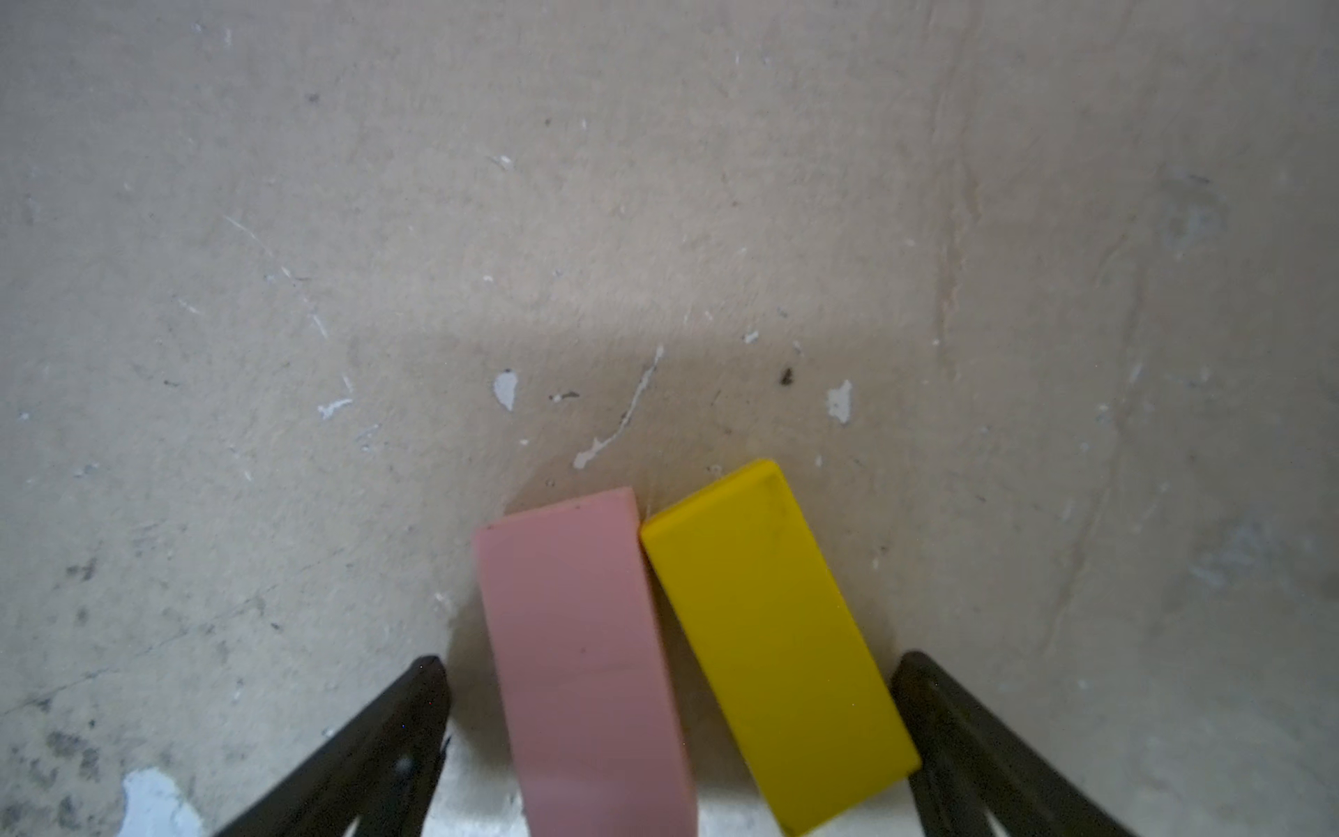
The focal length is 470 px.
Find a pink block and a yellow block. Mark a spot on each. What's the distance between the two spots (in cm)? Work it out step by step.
Pink block: at (569, 612), depth ≈ 8.4 cm
Yellow block: at (736, 559), depth ≈ 8.5 cm
Gap in the image plane ≈ 3.1 cm
Depth gap = 8.5 - 8.4 = 0.1 cm
Distance = sqrt(gap in the image plane^2 + depth gap^2) = sqrt(3.1^2 + 0.1^2) = 3.1 cm
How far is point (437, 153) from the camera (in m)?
0.104
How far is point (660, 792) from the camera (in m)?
0.082
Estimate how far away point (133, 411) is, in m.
0.102
